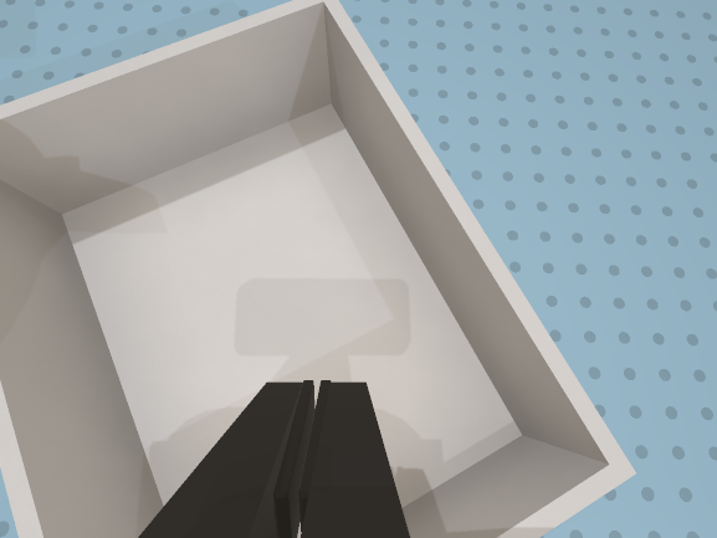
In this picture, how far from the camera is the bin seen at [245, 276]?
Answer: 181 mm.
Estimate depth: point [333, 282].
Answer: 181 mm.
Estimate how far point [439, 519] lies from the bin seen at [245, 276] in the physical scene.
Answer: 125 mm.
Which sits further from the lens, point [502, 357] or point [507, 290]?
Answer: Point [502, 357].
Point [479, 87]: less than 400 mm from camera? Write 1 for yes and 0 for no.
Answer: 1
What's the depth of point [42, 278] in this frame?
Answer: 151 mm.
Could you check which is nearer to the camera, point [439, 519] or point [602, 515]?
Answer: Point [439, 519].
